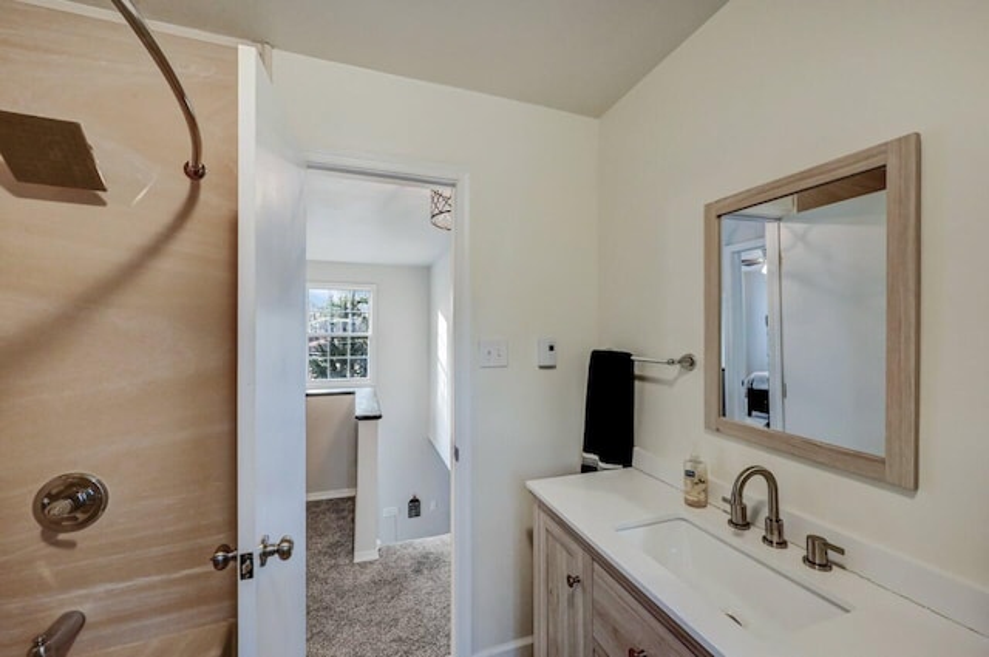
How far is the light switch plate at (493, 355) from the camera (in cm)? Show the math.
Edges: (495, 338), (495, 368)
Actual size ~ 12.1 cm
Apparent size = 368 - 338 = 30 px
Focal length ~ 410 px
Distance = focal length * actual size / apparent size = 410 * 12.1 / 30 = 165.4 cm
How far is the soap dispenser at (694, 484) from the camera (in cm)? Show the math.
Edges: (694, 454), (696, 508)
Actual size ~ 16.6 cm
Apparent size = sqrt((696 - 694)**2 + (508 - 454)**2) = 54 px
Distance = focal length * actual size / apparent size = 410 * 16.6 / 54 = 126.0 cm
